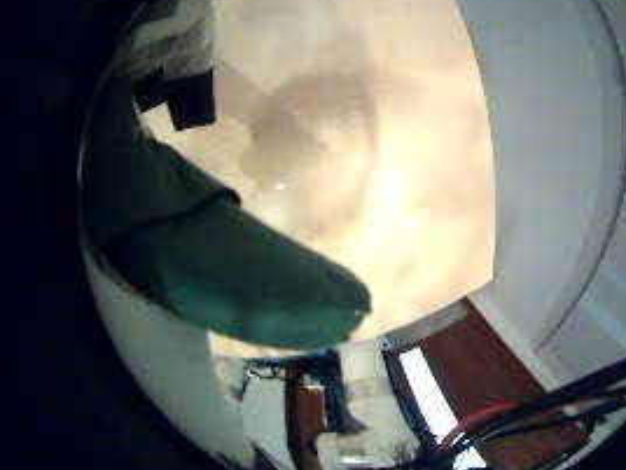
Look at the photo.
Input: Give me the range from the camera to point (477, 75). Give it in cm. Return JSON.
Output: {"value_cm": 9.2}
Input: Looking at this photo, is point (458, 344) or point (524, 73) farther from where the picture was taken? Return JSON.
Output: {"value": "point (458, 344)"}
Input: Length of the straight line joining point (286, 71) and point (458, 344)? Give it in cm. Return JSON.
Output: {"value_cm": 183.4}
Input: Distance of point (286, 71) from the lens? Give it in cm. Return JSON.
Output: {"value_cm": 15.1}
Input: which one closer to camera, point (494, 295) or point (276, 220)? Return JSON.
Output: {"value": "point (276, 220)"}
